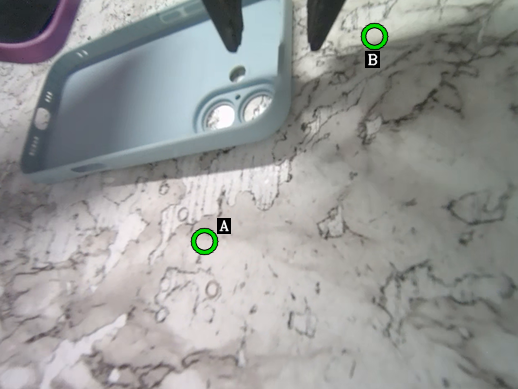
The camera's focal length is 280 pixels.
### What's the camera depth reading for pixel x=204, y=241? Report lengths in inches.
4.1 in

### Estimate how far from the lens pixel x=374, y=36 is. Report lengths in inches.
3.9 in

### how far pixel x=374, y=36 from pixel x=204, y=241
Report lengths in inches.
3.7 in

